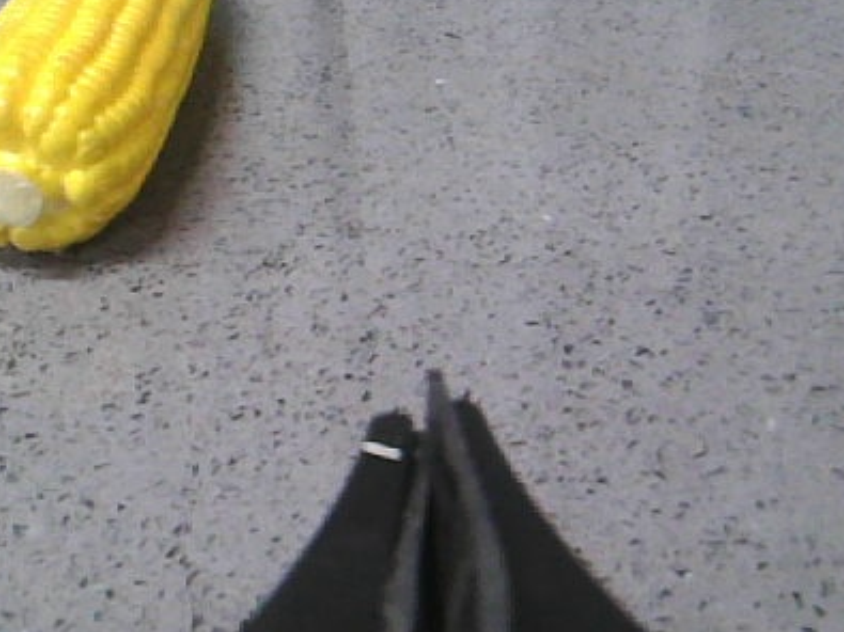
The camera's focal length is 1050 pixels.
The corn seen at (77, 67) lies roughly 6.2 inches from the fingertips.
